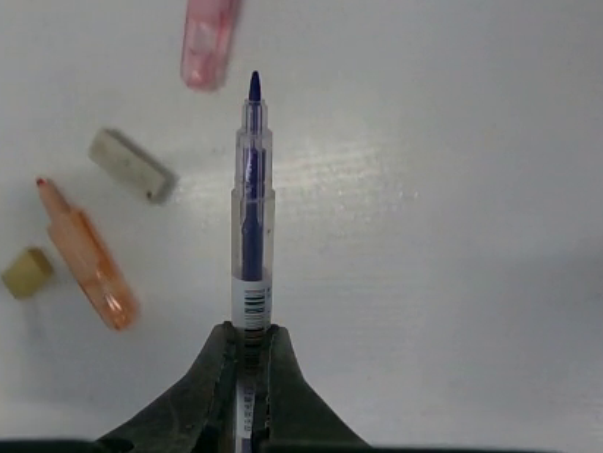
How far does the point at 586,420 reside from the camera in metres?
0.286

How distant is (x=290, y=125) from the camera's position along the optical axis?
32.0 centimetres

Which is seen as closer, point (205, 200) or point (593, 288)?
point (593, 288)

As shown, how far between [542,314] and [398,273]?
0.241ft

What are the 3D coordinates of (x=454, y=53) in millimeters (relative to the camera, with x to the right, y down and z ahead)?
(75, -84, 291)

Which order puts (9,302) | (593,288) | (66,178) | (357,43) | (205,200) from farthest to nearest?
1. (9,302)
2. (66,178)
3. (205,200)
4. (357,43)
5. (593,288)

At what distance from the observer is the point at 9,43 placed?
1.233 feet

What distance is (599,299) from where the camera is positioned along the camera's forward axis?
0.917ft

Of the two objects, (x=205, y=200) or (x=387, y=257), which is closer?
(x=387, y=257)

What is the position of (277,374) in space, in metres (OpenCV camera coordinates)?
(-0.005, 0.028, 0.106)

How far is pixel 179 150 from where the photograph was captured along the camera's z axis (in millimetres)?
343

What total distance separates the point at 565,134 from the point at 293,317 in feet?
0.553

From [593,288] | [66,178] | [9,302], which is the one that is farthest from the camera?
[9,302]

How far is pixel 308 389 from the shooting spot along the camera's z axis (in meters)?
0.100

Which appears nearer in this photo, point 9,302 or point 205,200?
point 205,200

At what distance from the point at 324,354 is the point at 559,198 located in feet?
0.482

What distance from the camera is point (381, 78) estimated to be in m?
0.303

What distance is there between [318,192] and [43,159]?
7.51 inches

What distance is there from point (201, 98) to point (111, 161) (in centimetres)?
6.8

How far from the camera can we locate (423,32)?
0.294 metres

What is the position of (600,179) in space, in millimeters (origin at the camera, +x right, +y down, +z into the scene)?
(140, -22, 275)

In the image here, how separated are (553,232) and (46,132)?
310 mm

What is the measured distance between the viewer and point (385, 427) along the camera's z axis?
318 millimetres
